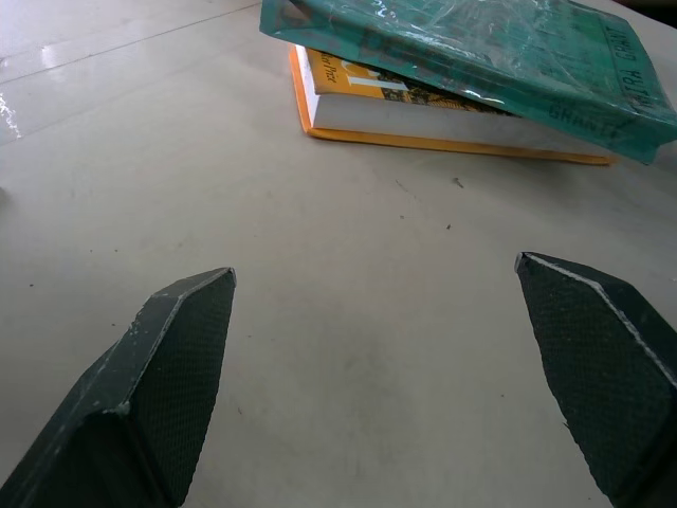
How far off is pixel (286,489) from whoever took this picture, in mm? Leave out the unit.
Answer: 122
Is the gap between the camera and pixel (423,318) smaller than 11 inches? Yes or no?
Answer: yes
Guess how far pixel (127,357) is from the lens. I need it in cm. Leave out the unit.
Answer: 6
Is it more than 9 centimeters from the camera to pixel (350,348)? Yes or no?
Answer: yes
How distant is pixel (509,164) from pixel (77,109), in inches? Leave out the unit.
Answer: 10
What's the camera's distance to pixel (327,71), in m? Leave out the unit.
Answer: 0.23
